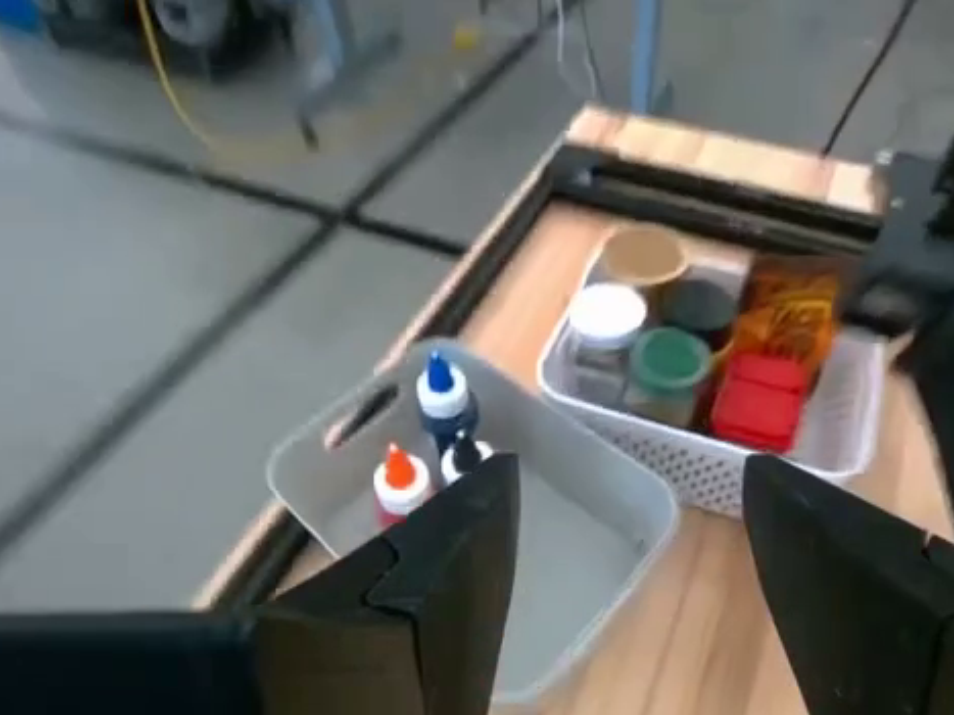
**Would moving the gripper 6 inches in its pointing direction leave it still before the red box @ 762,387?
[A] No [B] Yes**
[B]

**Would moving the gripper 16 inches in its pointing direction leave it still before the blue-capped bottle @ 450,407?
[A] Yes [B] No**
[B]

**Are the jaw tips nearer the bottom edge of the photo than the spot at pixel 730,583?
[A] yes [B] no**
[B]

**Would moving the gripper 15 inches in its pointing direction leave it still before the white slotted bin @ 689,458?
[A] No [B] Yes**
[A]

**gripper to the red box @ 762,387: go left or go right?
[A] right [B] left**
[A]

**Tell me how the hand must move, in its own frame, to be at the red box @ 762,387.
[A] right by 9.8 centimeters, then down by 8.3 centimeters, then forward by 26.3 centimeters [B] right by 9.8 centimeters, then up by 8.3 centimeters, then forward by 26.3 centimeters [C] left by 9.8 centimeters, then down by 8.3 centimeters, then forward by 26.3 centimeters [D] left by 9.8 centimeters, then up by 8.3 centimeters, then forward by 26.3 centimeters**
[A]

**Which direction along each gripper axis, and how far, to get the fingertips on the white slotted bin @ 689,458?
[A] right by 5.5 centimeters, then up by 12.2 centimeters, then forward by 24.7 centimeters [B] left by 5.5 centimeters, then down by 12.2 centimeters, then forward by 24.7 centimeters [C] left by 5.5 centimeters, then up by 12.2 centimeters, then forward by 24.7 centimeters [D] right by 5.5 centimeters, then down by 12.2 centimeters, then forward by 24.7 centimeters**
[D]

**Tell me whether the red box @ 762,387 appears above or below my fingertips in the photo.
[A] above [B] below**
[A]

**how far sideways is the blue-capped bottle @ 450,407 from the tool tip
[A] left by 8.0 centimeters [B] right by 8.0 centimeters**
[A]

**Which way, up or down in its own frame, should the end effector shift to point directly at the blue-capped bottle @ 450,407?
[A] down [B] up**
[A]

